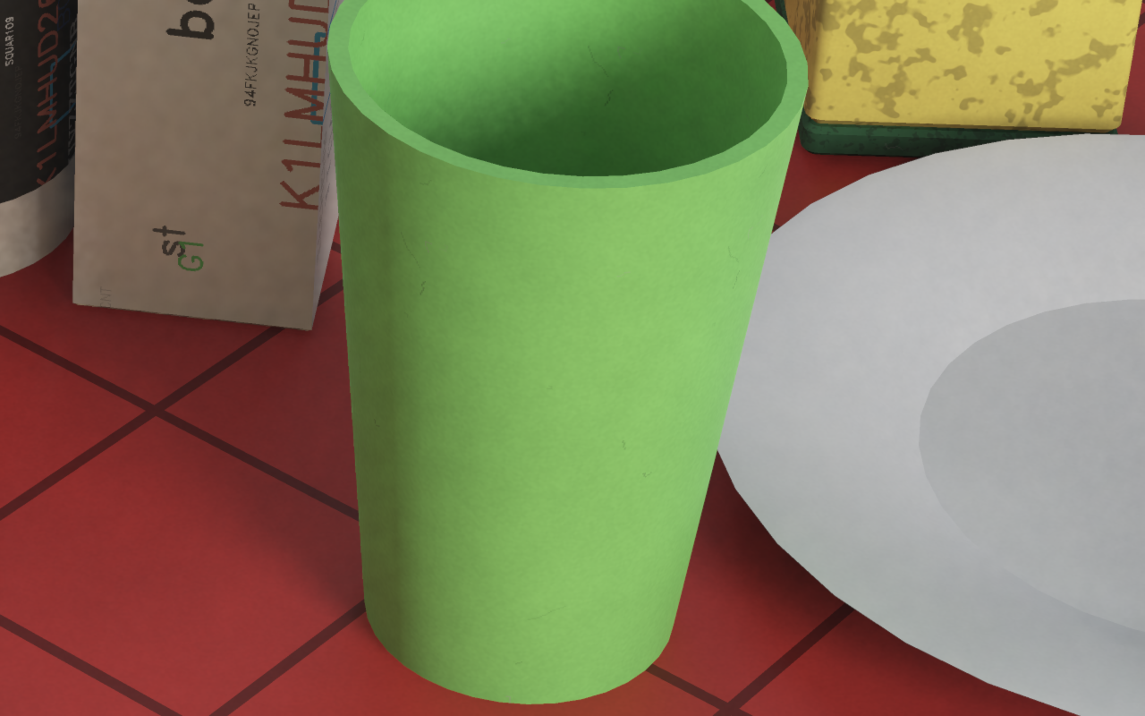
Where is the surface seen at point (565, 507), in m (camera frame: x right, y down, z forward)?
(-0.001, 0.022, 0.670)

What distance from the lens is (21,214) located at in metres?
0.77

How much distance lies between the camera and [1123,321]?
0.79 m

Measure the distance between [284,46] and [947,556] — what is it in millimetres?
134

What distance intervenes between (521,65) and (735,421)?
3.04 inches

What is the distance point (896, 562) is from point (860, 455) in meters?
0.03

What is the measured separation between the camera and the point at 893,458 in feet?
2.44

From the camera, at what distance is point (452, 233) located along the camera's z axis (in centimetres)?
64.0

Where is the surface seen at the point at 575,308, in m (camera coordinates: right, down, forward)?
(0.000, -0.007, 0.644)

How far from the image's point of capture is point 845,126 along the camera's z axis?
32.50 inches

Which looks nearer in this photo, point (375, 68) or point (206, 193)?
point (375, 68)

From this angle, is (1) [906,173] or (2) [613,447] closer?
(2) [613,447]

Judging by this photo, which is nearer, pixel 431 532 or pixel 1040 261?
pixel 431 532

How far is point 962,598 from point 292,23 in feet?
0.47

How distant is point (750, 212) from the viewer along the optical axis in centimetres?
64.9

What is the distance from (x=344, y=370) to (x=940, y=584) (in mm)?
113

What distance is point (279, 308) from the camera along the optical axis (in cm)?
76.8

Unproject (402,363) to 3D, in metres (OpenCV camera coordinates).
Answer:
(-0.024, 0.001, 0.662)

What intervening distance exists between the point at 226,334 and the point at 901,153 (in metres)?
0.14

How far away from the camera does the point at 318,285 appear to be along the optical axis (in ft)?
2.54

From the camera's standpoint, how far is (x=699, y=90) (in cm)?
68.6
